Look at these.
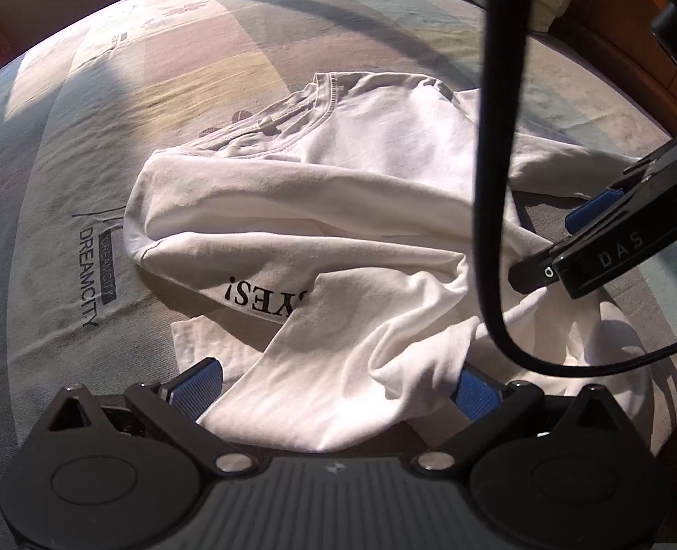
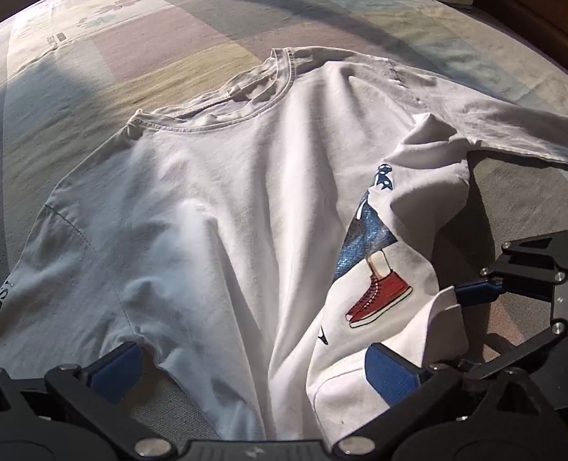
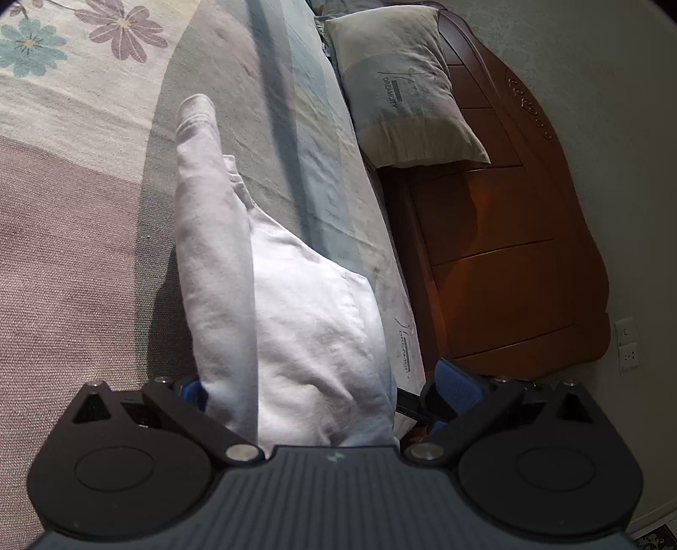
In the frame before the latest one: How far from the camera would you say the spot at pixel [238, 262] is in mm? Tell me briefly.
Its depth is about 254 millimeters.
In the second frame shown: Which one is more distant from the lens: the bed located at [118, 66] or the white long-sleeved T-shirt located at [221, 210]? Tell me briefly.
The bed is farther.
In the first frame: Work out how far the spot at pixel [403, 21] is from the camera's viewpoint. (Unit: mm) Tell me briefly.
Estimated at 472 millimeters.
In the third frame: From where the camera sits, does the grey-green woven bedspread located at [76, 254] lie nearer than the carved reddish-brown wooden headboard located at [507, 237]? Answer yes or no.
Yes
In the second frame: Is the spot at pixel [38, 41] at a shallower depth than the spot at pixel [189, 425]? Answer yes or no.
No
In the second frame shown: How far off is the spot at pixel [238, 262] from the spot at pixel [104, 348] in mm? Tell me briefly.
I get 117 millimeters.
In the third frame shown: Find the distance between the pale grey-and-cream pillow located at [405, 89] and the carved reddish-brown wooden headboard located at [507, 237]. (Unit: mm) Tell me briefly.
Estimated: 509 millimeters.
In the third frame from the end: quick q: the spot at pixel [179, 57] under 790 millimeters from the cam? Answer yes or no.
Yes
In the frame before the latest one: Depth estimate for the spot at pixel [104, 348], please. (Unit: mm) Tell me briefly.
The depth is 208 millimeters.
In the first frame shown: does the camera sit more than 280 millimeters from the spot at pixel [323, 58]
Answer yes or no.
Yes
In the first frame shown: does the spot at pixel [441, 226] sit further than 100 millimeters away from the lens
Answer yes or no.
Yes
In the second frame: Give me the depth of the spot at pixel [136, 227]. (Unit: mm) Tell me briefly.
Its depth is about 268 millimeters.
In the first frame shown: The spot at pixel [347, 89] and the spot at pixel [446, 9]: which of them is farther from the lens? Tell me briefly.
The more distant is the spot at pixel [446, 9].
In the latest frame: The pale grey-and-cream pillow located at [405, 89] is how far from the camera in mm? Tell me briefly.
735 millimeters, roughly.
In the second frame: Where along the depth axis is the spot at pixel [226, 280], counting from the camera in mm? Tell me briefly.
That's 249 millimeters.
